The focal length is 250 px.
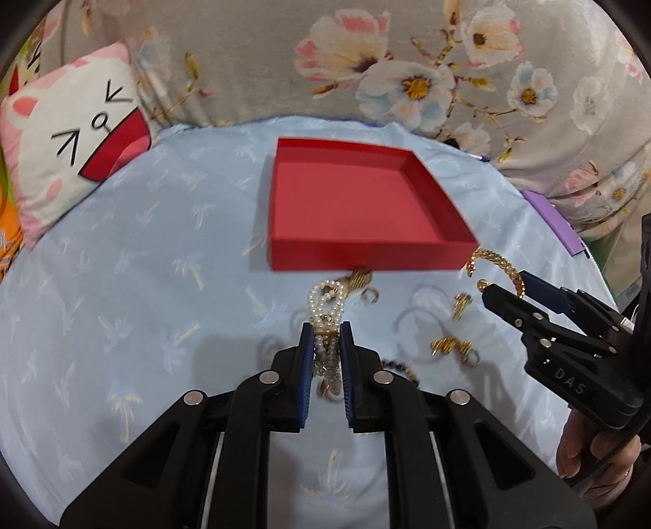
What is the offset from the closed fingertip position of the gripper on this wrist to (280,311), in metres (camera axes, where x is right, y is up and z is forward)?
(-0.042, -0.009, 0.097)

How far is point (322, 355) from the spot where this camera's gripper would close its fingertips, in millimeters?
15

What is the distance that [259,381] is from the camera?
70mm

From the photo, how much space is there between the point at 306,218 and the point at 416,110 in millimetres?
410

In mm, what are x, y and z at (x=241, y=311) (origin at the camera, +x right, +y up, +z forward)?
(-78, -44, 220)

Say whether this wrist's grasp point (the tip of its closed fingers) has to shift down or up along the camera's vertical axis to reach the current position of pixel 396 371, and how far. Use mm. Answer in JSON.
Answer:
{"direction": "down", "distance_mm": 60}

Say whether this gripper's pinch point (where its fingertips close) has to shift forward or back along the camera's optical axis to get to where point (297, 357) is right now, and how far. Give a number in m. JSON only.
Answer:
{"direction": "back", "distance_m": 0.044}

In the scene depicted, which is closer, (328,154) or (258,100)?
(328,154)

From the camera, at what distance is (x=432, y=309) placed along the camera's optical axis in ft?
0.82

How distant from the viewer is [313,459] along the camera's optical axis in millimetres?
145

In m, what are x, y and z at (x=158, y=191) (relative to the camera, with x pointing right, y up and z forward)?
(-0.262, 0.113, 0.316)

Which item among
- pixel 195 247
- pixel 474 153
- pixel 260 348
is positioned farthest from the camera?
pixel 474 153

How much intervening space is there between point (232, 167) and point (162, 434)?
1.301 feet

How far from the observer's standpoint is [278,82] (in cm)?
41.5

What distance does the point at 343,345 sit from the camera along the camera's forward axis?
0.10 metres

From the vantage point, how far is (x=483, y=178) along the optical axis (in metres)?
0.46

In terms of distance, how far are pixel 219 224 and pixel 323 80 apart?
1.235ft

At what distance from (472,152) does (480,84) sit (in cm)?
20.9

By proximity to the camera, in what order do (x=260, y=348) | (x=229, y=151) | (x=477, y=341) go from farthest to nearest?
1. (x=229, y=151)
2. (x=477, y=341)
3. (x=260, y=348)

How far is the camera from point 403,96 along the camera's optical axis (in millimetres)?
441

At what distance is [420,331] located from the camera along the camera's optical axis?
0.23 meters

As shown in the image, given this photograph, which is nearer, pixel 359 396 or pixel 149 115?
pixel 359 396

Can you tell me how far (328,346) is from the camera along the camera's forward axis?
0.396ft

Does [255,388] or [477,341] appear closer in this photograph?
[255,388]

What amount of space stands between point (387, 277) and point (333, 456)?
191 millimetres

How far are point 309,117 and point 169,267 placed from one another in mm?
446

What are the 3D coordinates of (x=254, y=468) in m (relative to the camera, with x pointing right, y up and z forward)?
(-0.015, -0.043, 0.038)
